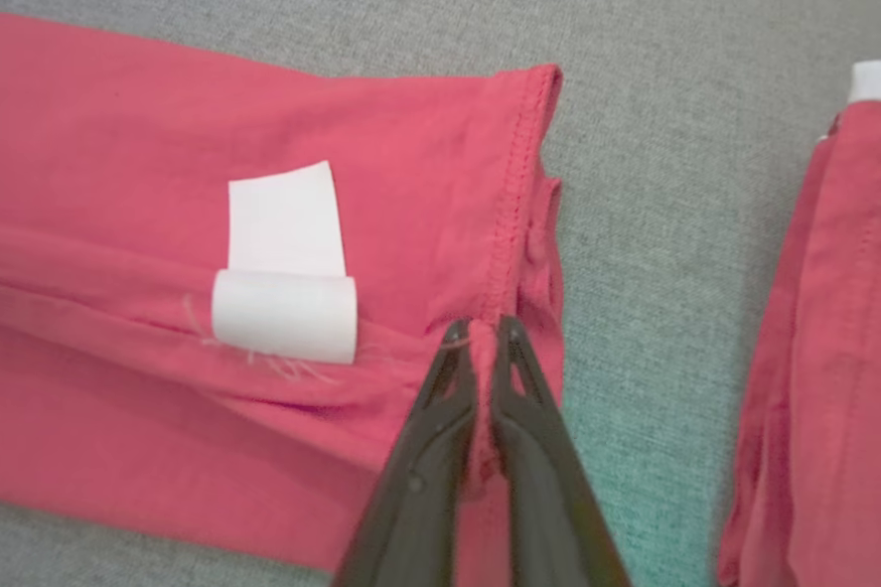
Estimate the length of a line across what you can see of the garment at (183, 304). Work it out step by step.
Physical size: about 13.2 cm
Opposite edges: (159, 534), (211, 53)
Apparent size = sqrt((211 - 159)^2 + (534 - 53)^2) = 484 px
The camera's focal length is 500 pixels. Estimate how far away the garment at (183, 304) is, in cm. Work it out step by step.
Depth = focal length * physical size / apparent size = 500 * 13.2 / 484 = 13.6 cm
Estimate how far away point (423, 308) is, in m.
0.118
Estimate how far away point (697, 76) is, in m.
0.167
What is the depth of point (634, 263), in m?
0.139
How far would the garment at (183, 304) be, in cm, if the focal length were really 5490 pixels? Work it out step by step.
Depth = focal length * physical size / apparent size = 5490 * 13.2 / 484 = 149.7 cm
